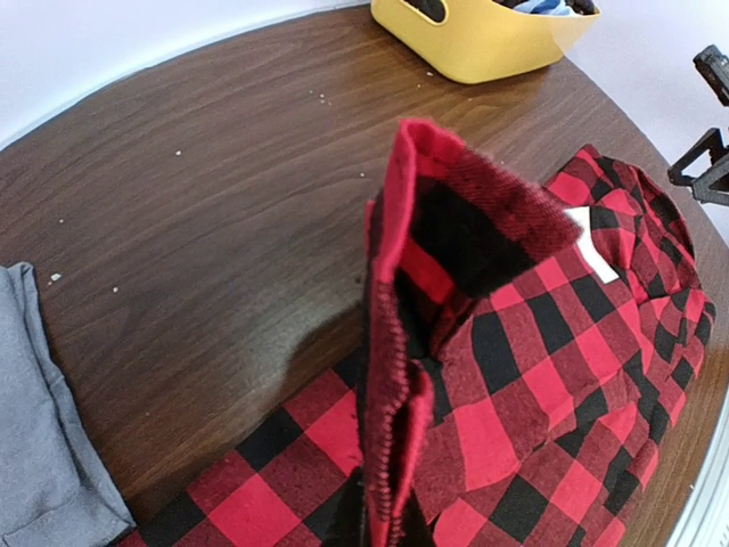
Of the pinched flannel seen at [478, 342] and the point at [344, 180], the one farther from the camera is the point at [344, 180].
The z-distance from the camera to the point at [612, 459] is 24.5 centimetres.
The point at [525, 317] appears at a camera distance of 26.5 centimetres.
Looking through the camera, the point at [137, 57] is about 30.1 centimetres away.
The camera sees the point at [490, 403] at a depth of 23.6 centimetres.
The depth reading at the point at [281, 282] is 25.5 centimetres.
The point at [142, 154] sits 26.5 centimetres from the camera.
